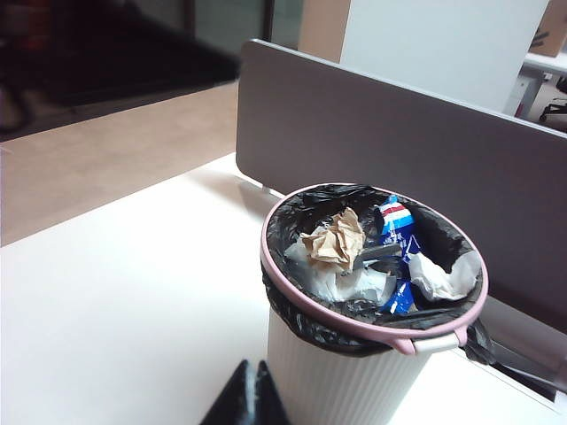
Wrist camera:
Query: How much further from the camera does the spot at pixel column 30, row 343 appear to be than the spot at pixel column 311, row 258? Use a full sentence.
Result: Relative to the camera, the spot at pixel column 30, row 343 is deeper than the spot at pixel column 311, row 258 by 167 millimetres.
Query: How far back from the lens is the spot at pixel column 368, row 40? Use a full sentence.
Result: The z-distance from the camera to the spot at pixel column 368, row 40 is 1915 millimetres.
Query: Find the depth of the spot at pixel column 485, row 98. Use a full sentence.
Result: The photo places the spot at pixel column 485, row 98 at a depth of 2158 millimetres.
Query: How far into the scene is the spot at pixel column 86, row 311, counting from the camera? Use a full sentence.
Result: Measured from the camera, the spot at pixel column 86, row 311 is 649 millimetres away.
